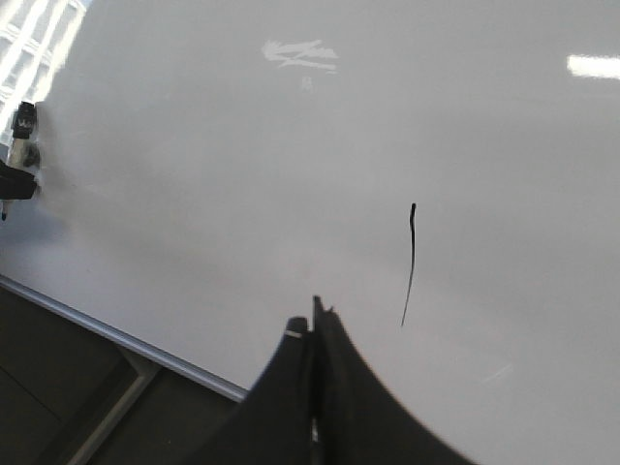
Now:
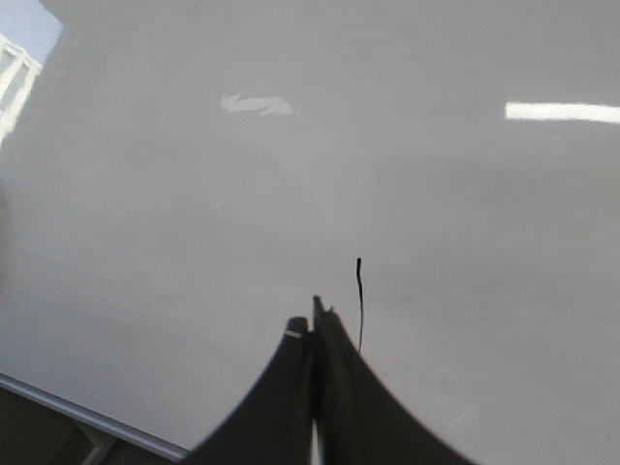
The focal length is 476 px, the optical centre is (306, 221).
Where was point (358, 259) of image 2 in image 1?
[413, 204]
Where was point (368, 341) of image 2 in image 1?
[419, 288]
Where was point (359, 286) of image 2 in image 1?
[412, 233]
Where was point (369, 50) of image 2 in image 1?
out of view
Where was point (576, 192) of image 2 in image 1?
out of view
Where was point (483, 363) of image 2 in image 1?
[541, 317]
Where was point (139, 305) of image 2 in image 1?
[188, 241]
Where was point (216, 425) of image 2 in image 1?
[259, 361]
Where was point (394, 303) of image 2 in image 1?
[449, 251]
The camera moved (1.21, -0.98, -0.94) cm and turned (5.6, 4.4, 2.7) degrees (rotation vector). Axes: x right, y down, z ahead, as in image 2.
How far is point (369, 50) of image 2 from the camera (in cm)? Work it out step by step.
Same point in image 1: out of view, so can't triangulate
Depth by eye ≈ 34.4 cm
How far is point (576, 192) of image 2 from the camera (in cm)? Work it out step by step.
Same point in image 1: out of view, so can't triangulate
Depth by eye ≈ 29.4 cm
